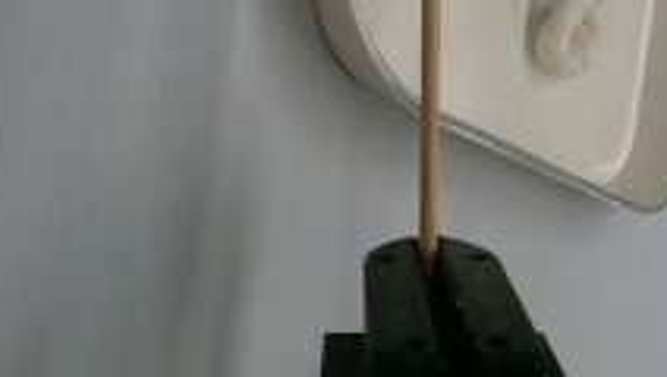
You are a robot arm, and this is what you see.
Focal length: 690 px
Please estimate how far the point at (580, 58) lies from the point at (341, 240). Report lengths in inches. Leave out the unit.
3.4
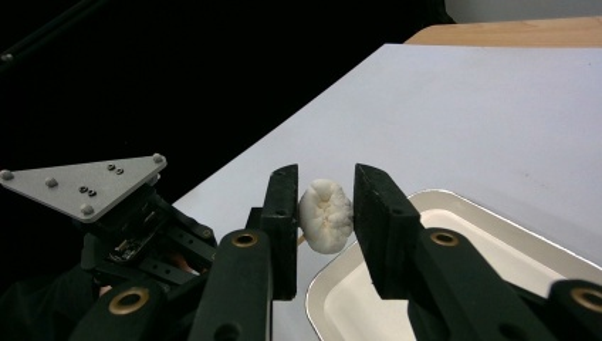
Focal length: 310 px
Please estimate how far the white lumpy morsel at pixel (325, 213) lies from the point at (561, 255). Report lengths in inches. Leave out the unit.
6.9
